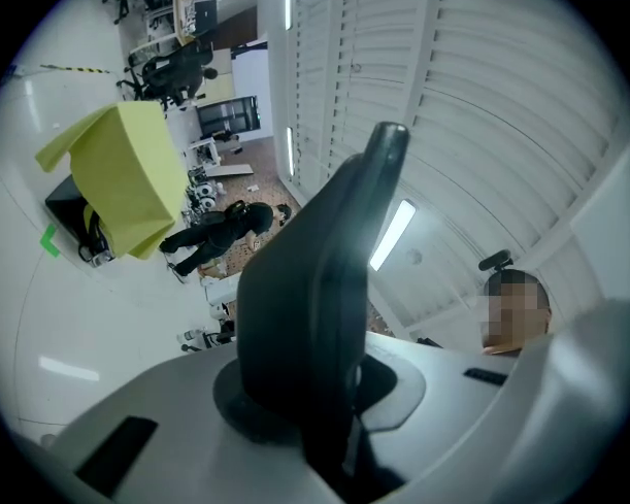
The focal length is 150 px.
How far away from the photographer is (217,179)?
460.4cm

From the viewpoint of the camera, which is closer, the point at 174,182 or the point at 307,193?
the point at 174,182

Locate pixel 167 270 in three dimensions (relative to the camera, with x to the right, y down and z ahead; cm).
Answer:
(-171.2, 22.4, 140.2)

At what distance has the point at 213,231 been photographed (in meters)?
1.479

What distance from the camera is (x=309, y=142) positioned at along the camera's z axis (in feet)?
10.472

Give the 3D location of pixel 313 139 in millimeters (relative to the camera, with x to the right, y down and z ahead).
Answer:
(-15, -2489, 3000)

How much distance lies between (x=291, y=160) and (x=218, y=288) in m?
3.304

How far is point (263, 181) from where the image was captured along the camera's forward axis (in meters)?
4.734

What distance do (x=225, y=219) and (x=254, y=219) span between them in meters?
0.313

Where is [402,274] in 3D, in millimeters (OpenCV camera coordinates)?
(1407, 368, 2313)

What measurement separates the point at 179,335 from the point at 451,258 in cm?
307.5

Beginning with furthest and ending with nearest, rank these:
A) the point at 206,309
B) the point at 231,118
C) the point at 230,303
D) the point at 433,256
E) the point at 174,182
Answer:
the point at 231,118 > the point at 230,303 > the point at 206,309 > the point at 433,256 > the point at 174,182

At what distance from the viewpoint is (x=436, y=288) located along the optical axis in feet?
5.943

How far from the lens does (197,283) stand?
6.783ft

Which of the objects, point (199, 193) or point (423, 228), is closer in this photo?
point (423, 228)

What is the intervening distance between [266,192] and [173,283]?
3719 mm

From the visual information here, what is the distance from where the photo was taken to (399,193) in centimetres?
184.4

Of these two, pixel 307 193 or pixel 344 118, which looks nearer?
pixel 344 118

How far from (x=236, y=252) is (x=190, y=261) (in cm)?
156.7

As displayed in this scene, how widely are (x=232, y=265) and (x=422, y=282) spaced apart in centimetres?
336.3

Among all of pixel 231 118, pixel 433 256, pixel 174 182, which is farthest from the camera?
pixel 231 118

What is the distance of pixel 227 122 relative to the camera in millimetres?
6011

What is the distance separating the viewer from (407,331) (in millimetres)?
2323
